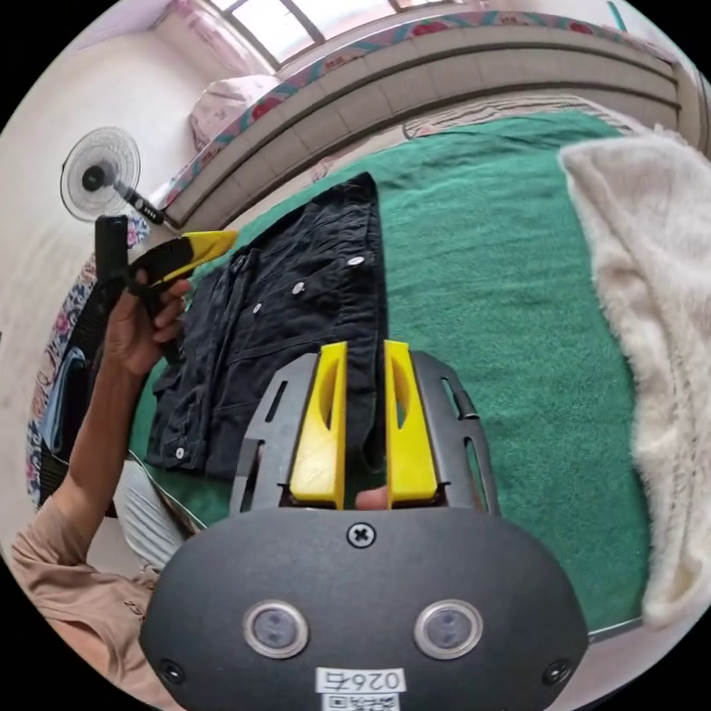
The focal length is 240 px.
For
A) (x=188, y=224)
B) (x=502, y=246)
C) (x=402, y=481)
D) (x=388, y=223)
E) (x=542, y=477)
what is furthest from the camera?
(x=188, y=224)

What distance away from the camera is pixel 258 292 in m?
0.42

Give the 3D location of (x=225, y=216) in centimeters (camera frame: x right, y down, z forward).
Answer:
(-87.5, -90.9, 133.2)

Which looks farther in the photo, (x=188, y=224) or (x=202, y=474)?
(x=188, y=224)

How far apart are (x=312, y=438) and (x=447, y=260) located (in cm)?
25.3

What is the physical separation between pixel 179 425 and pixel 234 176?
1408mm

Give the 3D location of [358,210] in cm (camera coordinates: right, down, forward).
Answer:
(0.2, -23.7, 35.8)

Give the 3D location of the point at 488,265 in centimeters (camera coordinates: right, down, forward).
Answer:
(14.1, -9.7, 22.5)

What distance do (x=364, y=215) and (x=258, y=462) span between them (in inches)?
14.90

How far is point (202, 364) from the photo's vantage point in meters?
0.43

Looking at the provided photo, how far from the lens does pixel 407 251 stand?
11.37 inches

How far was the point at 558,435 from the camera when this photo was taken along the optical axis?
0.454ft

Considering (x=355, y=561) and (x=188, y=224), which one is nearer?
(x=355, y=561)

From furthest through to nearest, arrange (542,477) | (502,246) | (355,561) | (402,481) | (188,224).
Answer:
(188,224) → (502,246) → (542,477) → (402,481) → (355,561)

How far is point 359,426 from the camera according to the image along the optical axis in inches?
8.10

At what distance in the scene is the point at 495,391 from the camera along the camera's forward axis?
0.18 metres

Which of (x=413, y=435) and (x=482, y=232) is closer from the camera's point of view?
(x=413, y=435)

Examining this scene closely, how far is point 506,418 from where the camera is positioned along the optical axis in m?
0.17

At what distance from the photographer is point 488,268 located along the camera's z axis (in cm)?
22.3

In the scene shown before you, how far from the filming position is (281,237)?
0.47 metres

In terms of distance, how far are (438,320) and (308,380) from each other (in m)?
0.18

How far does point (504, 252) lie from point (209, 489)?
20.48 inches

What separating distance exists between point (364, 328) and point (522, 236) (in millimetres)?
210
